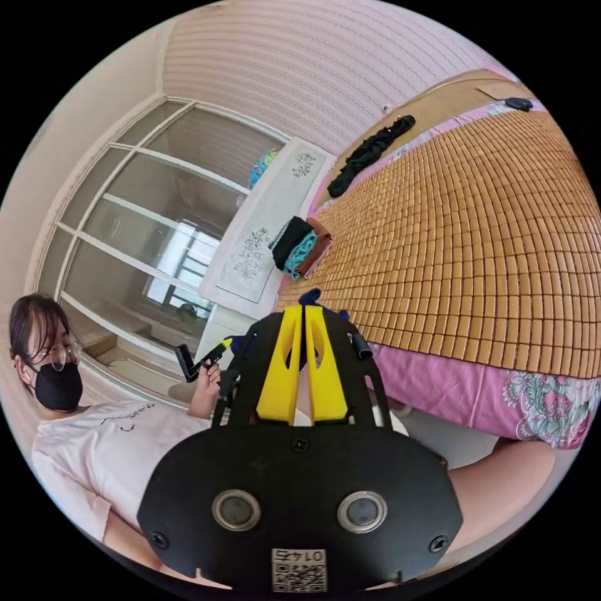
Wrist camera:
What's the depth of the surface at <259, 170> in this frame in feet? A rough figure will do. 5 ft.
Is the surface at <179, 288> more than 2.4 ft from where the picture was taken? Yep.
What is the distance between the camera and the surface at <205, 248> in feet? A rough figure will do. 4 ft.
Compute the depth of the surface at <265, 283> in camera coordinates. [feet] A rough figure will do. 5 ft.
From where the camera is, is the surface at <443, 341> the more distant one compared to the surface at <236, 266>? Nope.
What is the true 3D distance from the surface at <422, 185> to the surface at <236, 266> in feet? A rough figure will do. 4 ft.
